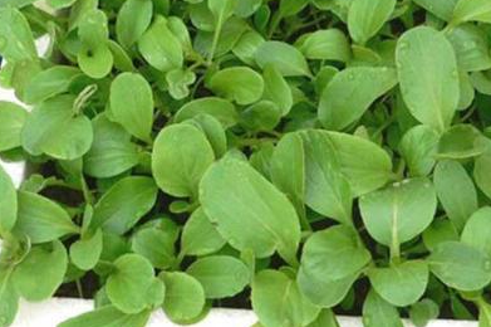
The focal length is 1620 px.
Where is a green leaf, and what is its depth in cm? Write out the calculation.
Position in the image: (249, 209)
Endpoints: (209, 169), (295, 253)
Span in the image = √((295 − 209)² + (253 − 169)²) = 120 px
Actual span ≈ 7.3 cm
Distance = focal length × actual span ÷ span in the image = 1620 × 7.3 ÷ 120 = 98.5 cm
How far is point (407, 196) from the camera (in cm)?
99.0
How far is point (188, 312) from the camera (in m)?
0.98
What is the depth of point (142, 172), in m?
1.06
